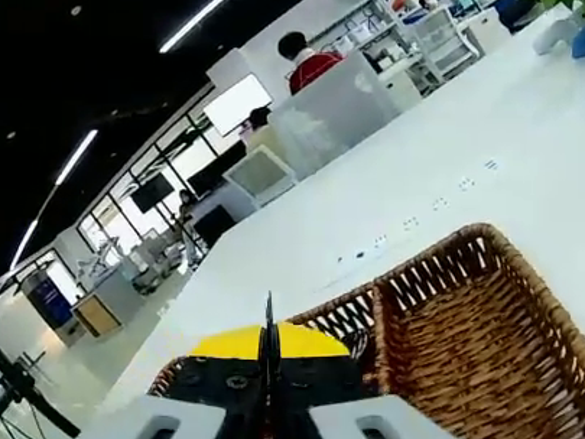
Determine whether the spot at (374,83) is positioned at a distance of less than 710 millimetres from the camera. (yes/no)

No.

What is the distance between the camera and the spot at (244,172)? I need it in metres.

2.083 metres.

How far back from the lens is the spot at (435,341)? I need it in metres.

0.186 metres.

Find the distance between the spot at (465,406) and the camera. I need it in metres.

0.129 metres.

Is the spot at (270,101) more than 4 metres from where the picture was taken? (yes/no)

No.

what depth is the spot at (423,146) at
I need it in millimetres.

524 millimetres.

